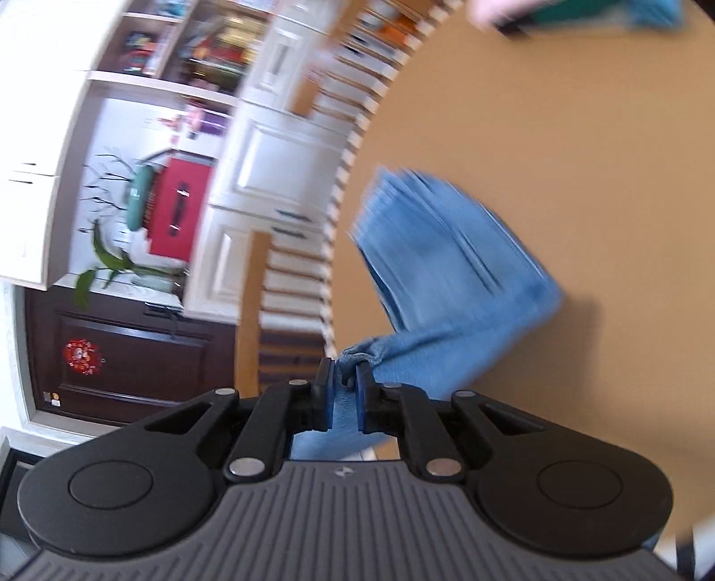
The table at <559, 134> and point <585, 338> are 21.0 centimetres apart.
Along the camera's viewing axis, the table at <559, 134> is 27.2 centimetres out.
From point <307, 187> to point <244, 56> it is 61.9 centimetres.
The depth of point <377, 168> is 58.8 centimetres.
